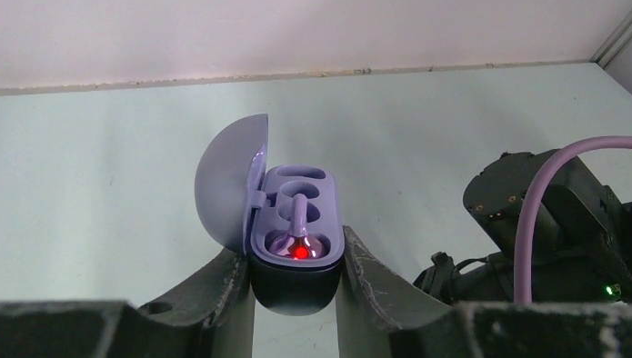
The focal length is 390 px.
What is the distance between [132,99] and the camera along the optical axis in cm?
55.9

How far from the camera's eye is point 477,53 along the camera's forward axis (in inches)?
29.76

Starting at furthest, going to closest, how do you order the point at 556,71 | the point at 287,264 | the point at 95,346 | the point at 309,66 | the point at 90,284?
the point at 556,71, the point at 309,66, the point at 90,284, the point at 287,264, the point at 95,346

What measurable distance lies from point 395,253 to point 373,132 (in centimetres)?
20.5

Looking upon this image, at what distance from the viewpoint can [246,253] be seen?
4.33 inches

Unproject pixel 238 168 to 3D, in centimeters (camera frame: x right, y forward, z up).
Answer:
(-2.2, 10.8, 0.3)

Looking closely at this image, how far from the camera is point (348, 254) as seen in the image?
0.357 ft

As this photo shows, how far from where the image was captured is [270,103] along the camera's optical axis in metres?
0.60

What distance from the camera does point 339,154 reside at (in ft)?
1.82

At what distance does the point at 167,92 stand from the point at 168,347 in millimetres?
605

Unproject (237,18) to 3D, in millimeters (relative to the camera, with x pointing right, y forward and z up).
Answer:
(-114, 566, 233)

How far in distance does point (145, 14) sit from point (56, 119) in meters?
0.19

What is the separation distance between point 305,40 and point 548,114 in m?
0.45

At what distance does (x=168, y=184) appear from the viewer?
1.564 feet

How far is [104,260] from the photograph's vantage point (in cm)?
40.4

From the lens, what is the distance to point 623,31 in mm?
814

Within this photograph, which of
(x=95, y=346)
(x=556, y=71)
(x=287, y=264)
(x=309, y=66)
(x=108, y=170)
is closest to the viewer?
(x=95, y=346)

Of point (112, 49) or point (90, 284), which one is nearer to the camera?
point (90, 284)

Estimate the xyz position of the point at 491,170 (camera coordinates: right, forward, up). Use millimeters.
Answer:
(121, 274, 6)

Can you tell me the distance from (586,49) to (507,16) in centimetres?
26.1

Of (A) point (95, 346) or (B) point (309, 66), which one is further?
(B) point (309, 66)

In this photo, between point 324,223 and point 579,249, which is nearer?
point 324,223

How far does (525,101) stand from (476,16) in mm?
174
